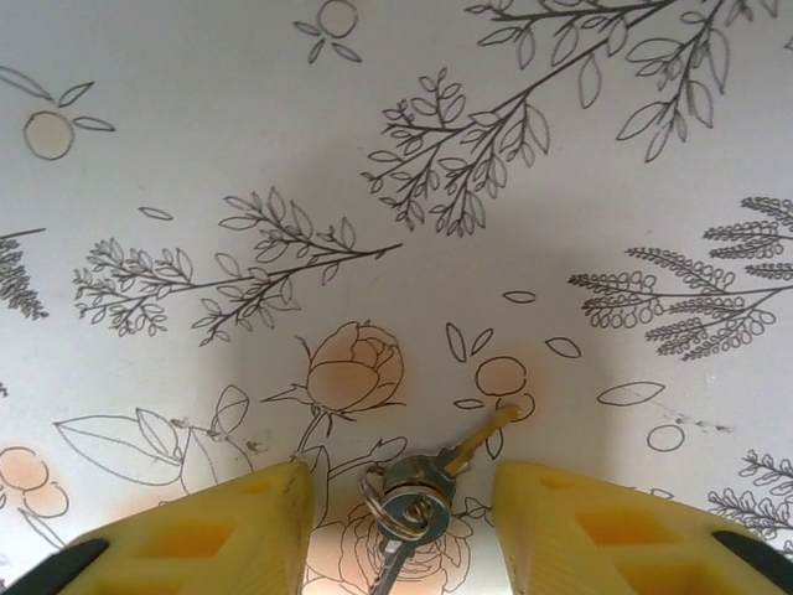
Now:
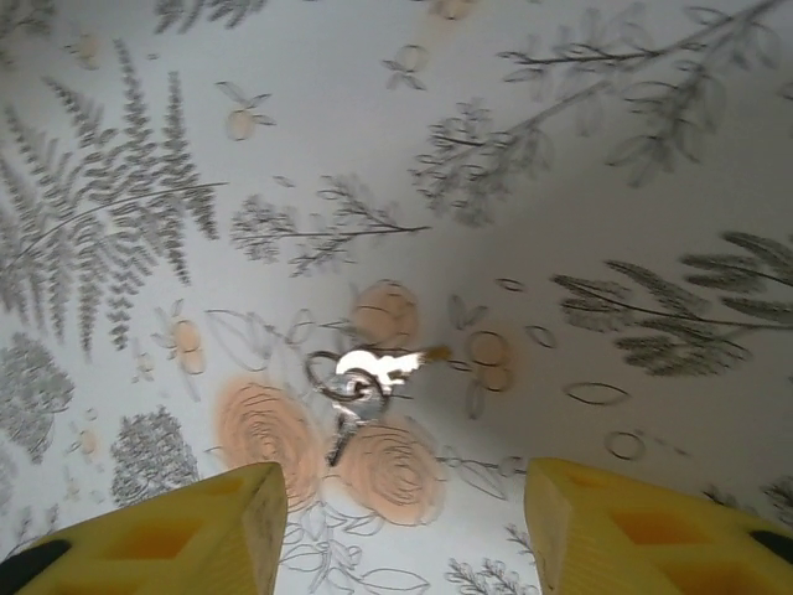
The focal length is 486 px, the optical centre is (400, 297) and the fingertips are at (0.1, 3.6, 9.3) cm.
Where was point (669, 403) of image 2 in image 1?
[705, 384]
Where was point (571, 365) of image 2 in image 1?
[600, 370]
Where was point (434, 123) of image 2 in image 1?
[388, 106]
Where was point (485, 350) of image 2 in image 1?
[499, 378]
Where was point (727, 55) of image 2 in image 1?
[731, 4]
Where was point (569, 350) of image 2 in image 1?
[596, 355]
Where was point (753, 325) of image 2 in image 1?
[777, 288]
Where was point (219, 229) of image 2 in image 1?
[46, 301]
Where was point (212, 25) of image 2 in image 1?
out of view
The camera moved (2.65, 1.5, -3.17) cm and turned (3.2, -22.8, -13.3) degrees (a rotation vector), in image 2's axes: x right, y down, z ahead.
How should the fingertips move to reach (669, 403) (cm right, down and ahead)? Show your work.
Same point in image 1: (705, 384)
Lens distortion: small
Corrected for the turn = (705, 384) rotated by (-3.2, 22.8, 13.3) degrees = (1047, 590)
Shift in x = 1047 - 669 = 378 px
Pixels from centre = 1047 - 400 = 647 px
Depth = (focal length * move right - pixels from centre * move ahead) / shift = (486 * 2.65 - 647 * (-3.17)) / 378 = (1287.9 - (-2050.99)) / 378 = 3338.89 / 378 = 8.8 cm
Right of the camera = (x - centre x) * depth / focal length = (669 - 400) * 8.8 / 486 = 4.9 cm
Down from the camera = (y - centre y) * depth / focal length = (403 - 297) * 8.8 / 486 = 1.9 cm
Offset = (right, down, depth) - fingertips = (4.9, 1.9, 8.8) - (0.1, 3.6, 9.3) = (4.8, -1.7, -0.5) cm
Between the fingers? maybe
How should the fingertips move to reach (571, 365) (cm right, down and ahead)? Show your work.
Same point in image 1: (600, 370)
Lens distortion: small
Corrected for the turn = (600, 370) rotated by (-3.2, 22.8, 13.3) degrees = (855, 510)
Shift in x = 855 - 571 = 284 px
Pixels from centre = 855 - 400 = 455 px
Depth = (focal length * move right - pixels from centre * move ahead) / shift = (486 * 2.65 - 455 * (-3.17)) / 284 = (1287.9 - (-1442.35)) / 284 = 2730.25 / 284 = 9.6 cm
Right of the camera = (x - centre x) * depth / focal length = (571 - 400) * 9.6 / 486 = 3.4 cm
Down from the camera = (y - centre y) * depth / focal length = (365 - 297) * 9.6 / 486 = 1.3 cm
Offset = (right, down, depth) - fingertips = (3.4, 1.3, 9.6) - (0.1, 3.6, 9.3) = (3.3, -2.3, 0.3) cm
Between the fingers? no
